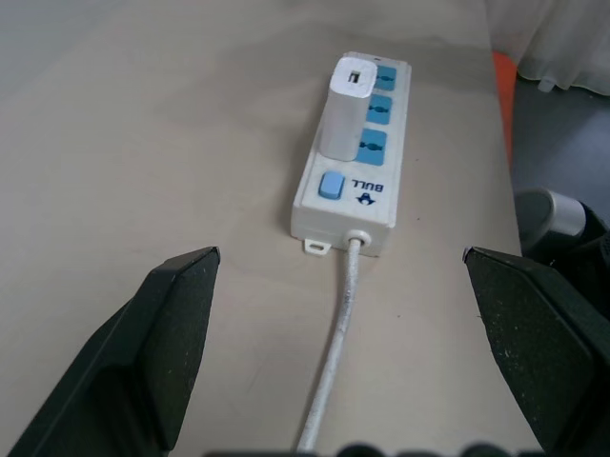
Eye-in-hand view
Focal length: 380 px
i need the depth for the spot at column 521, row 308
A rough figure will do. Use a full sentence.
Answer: The spot at column 521, row 308 has a depth from the camera of 0.08 m.
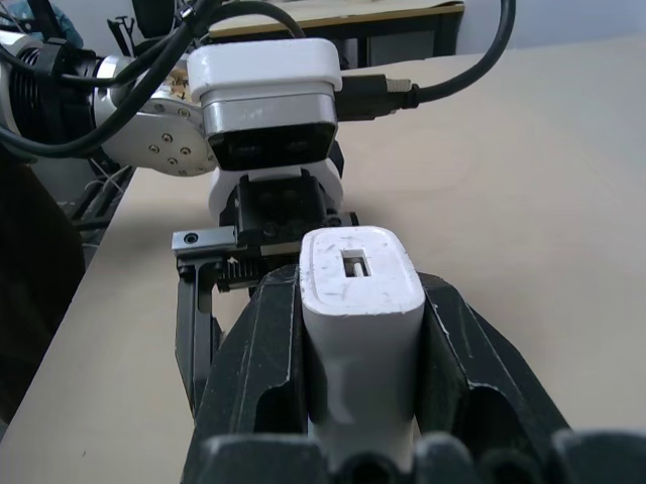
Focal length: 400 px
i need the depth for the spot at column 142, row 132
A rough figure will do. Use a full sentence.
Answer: The spot at column 142, row 132 has a depth from the camera of 0.23 m.
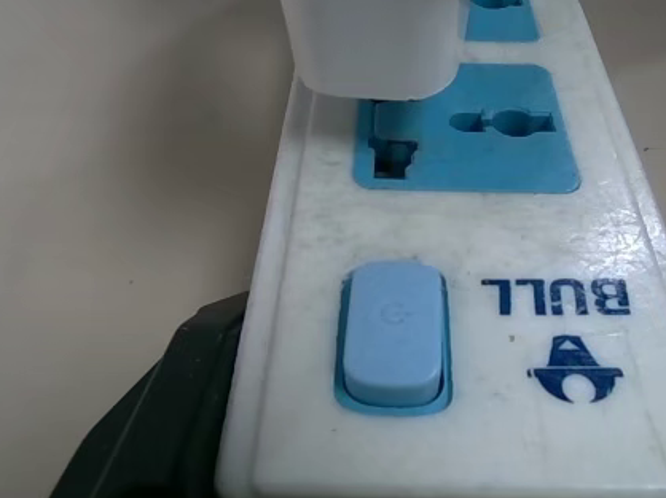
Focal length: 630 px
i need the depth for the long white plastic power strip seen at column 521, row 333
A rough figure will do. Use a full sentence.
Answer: The long white plastic power strip seen at column 521, row 333 has a depth from the camera of 0.07 m.
